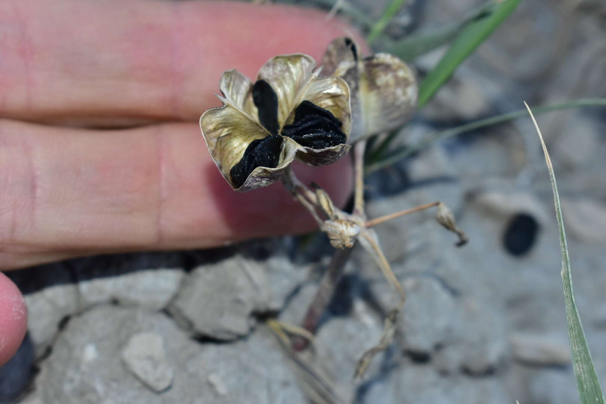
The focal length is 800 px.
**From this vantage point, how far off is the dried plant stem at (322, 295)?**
Roughly 0.118 metres.

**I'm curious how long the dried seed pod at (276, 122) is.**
It comes to about 0.018 metres.

